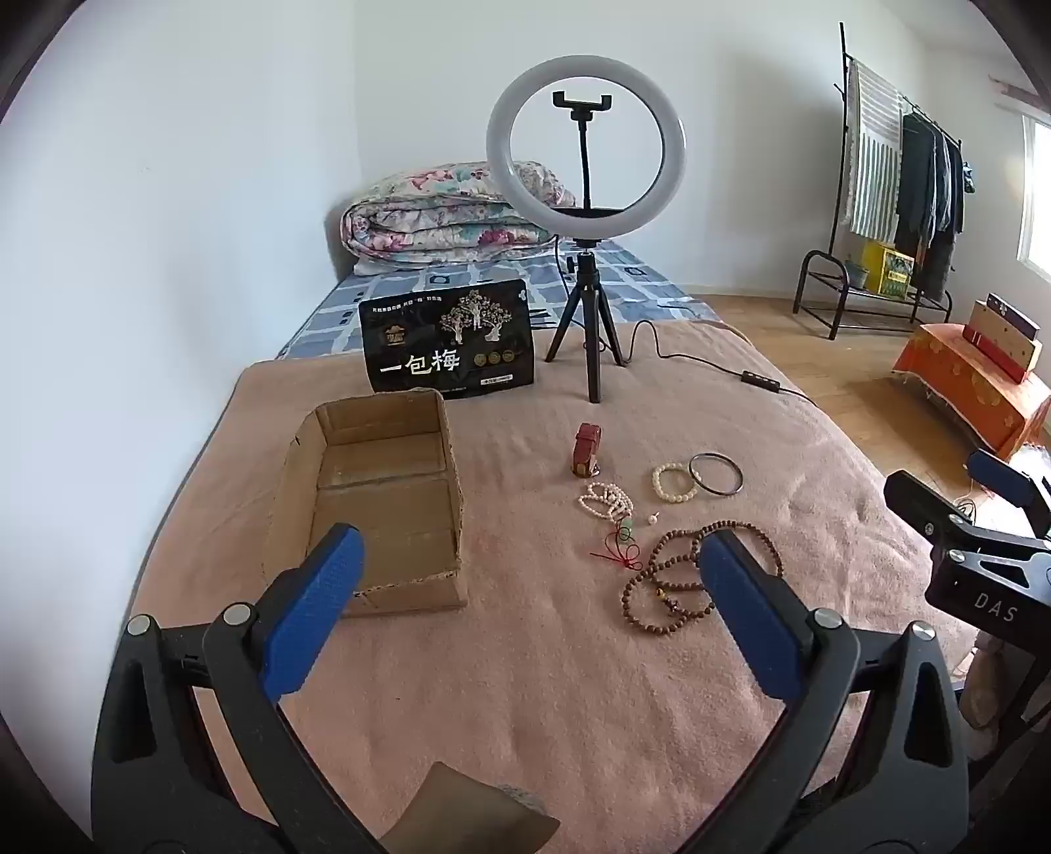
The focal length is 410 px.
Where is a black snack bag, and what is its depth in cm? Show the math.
Location: (461, 342)
Endpoints: (364, 353), (531, 332)
Size in pixels = √((531 - 364)² + (353 - 332)²) = 168 px
Physical size ≈ 23.6 cm
Distance from the camera = focal length · physical size / size in pixels = 410 · 23.6 / 168 = 57.6 cm
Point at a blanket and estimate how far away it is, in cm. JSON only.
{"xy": [443, 215], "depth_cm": 113.4}
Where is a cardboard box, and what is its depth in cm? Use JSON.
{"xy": [370, 464], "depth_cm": 45.3}
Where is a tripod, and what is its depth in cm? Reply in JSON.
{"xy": [589, 292], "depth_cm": 54.0}
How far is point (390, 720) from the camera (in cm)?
22.9
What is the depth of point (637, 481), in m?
0.433
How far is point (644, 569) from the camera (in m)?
0.342
